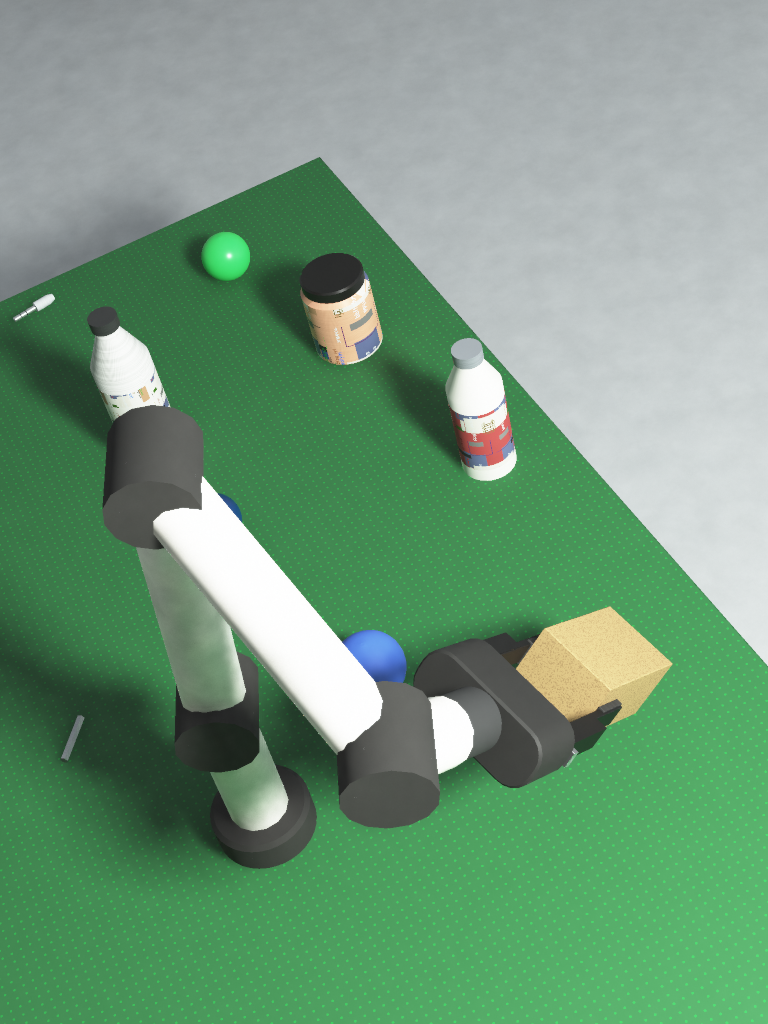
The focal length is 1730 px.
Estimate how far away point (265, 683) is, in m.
1.61
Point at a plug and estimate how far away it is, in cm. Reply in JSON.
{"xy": [36, 306], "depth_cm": 204.8}
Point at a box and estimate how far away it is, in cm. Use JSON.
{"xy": [593, 665], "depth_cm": 134.5}
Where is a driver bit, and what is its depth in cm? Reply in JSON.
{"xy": [72, 738], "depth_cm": 160.5}
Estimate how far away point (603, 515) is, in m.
1.68
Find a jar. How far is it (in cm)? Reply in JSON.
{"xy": [340, 309], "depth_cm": 182.6}
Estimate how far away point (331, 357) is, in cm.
188.1
